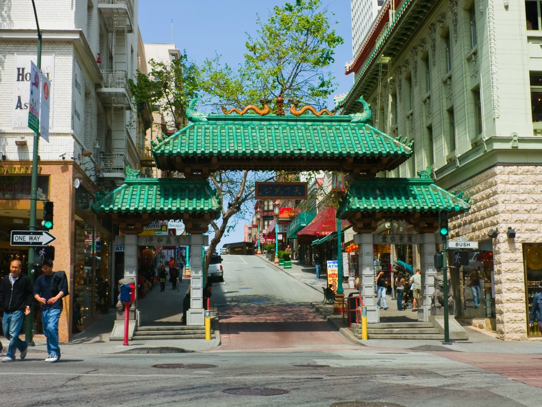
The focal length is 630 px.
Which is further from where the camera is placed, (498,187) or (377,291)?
(377,291)

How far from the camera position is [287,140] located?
2048 centimetres

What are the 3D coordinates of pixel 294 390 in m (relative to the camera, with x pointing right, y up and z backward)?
(0.34, -2.73, -9.19)

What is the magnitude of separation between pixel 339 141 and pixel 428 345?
22.9ft

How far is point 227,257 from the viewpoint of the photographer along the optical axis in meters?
79.3

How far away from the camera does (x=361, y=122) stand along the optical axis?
2150 cm

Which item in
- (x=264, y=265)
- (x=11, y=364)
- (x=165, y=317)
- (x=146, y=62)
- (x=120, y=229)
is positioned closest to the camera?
(x=11, y=364)

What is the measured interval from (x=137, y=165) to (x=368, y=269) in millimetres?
22609

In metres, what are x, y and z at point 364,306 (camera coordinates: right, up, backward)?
(2.99, -3.29, -20.02)

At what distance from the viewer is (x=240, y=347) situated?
1868cm

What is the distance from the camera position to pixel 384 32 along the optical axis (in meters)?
37.8

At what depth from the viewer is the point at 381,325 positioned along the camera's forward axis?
20212mm

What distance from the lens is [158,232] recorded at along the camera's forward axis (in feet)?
140

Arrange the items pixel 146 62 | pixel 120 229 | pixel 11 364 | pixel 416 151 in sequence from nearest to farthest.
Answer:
pixel 11 364, pixel 120 229, pixel 416 151, pixel 146 62

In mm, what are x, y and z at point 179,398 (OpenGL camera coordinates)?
(-1213, -2591, -8381)

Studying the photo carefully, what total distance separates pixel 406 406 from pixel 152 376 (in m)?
4.14

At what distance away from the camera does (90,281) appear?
81.0 ft

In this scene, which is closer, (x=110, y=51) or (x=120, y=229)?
(x=120, y=229)

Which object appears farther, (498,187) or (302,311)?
(302,311)

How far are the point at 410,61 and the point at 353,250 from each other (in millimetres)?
18966

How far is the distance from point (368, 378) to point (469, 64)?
653 inches

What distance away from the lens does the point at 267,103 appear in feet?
99.6

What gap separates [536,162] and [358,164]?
6.10 meters
